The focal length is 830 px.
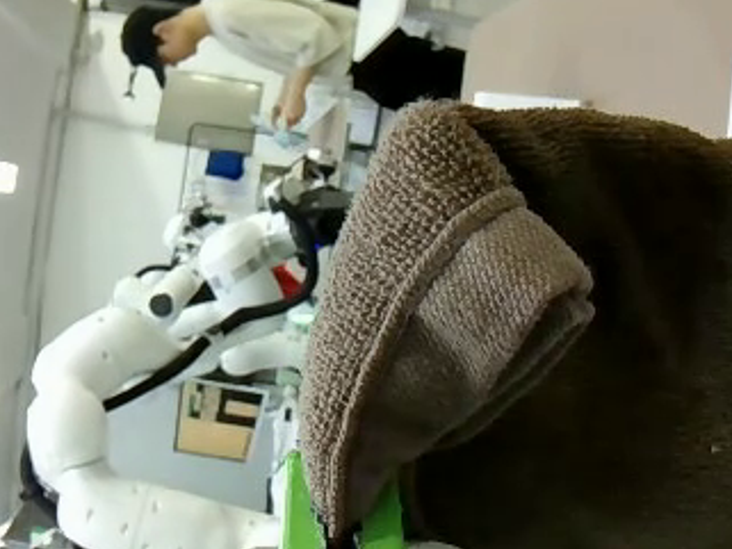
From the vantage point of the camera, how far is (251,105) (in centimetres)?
583.3

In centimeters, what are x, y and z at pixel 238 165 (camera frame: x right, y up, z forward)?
(-90.6, 77.9, 585.3)

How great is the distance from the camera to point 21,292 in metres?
5.247

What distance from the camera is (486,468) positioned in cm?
15.6

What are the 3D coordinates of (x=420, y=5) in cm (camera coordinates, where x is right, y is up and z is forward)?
(13.0, 61.4, 184.0)

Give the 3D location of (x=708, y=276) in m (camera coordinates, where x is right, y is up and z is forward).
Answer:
(0.069, -0.001, 0.158)

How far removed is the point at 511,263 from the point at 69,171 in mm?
6063

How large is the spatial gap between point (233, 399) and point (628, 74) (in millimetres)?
2707

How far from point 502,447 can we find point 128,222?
5.955 metres

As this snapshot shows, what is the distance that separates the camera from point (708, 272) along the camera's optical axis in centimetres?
15.8

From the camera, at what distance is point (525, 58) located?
991 mm

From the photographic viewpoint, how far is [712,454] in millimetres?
159

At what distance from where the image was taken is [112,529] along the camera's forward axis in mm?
1036

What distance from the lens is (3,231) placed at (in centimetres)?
475.5

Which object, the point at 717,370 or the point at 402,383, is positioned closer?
the point at 402,383

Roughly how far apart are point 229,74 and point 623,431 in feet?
19.470

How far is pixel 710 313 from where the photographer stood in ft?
0.520

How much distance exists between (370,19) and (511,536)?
2.050 m

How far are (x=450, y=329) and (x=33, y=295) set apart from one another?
5941 millimetres

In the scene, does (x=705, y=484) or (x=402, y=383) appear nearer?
(x=402, y=383)
